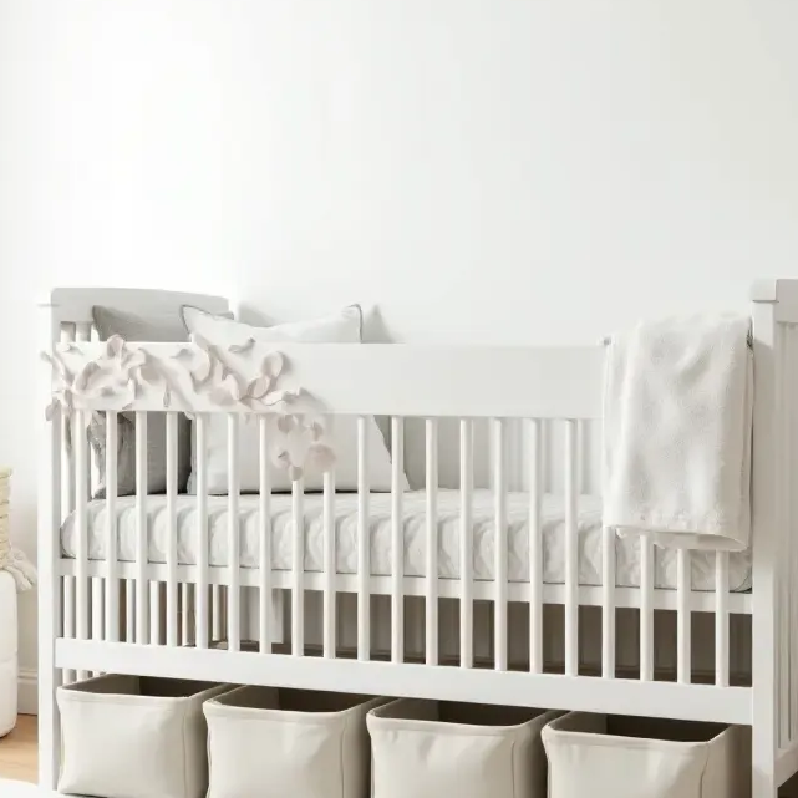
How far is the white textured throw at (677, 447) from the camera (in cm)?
249.0
